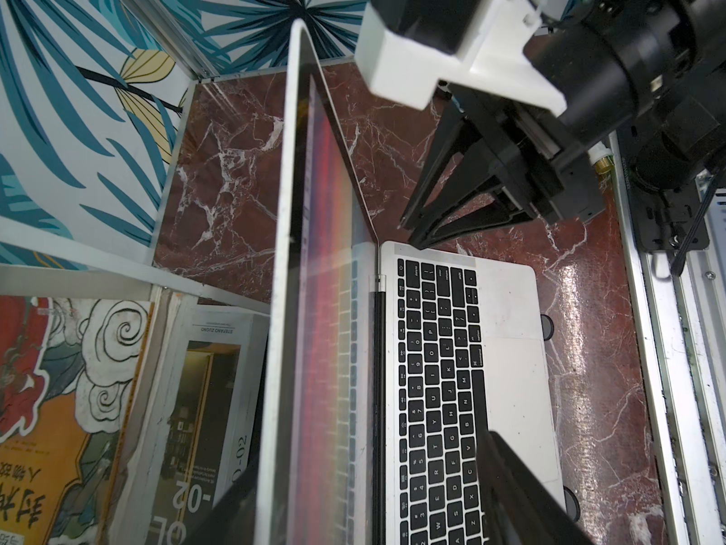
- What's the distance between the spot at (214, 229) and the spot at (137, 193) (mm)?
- Close to 163 millimetres.
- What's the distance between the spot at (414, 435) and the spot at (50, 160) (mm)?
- Close to 582 millimetres.
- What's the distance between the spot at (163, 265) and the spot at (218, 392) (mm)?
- Close to 259 millimetres.
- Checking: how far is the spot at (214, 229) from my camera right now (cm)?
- Roughly 53 centimetres from the viewpoint.
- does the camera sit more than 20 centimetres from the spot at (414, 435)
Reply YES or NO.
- YES
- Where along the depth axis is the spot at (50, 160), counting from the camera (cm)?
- I'd estimate 45 centimetres.
